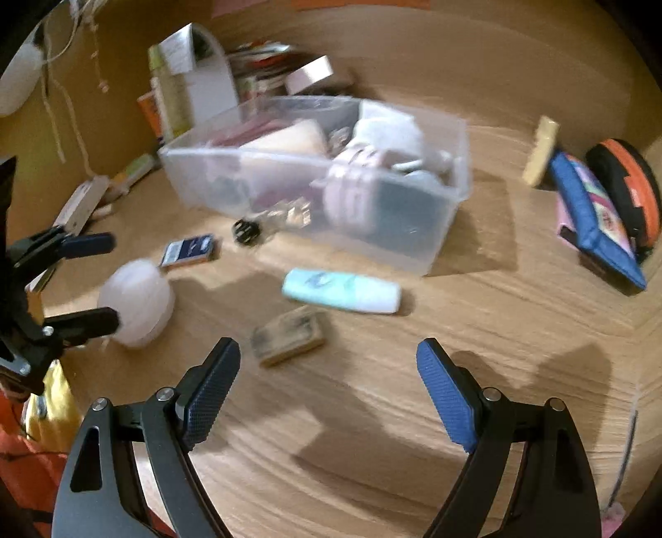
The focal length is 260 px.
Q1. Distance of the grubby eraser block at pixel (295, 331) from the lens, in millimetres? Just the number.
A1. 140

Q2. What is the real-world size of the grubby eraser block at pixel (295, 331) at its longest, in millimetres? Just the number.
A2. 41

